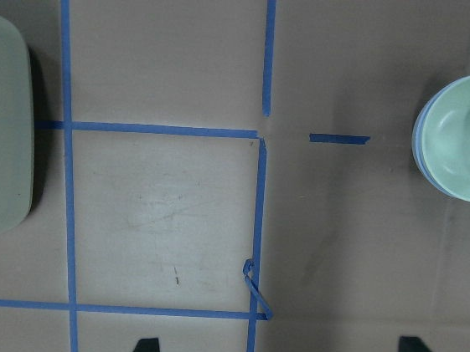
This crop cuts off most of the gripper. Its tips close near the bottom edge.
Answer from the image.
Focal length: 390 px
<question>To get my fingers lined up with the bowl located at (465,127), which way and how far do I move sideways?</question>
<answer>right: 0.242 m</answer>
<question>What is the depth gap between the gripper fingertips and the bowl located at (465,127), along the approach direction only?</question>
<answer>0.312 m</answer>
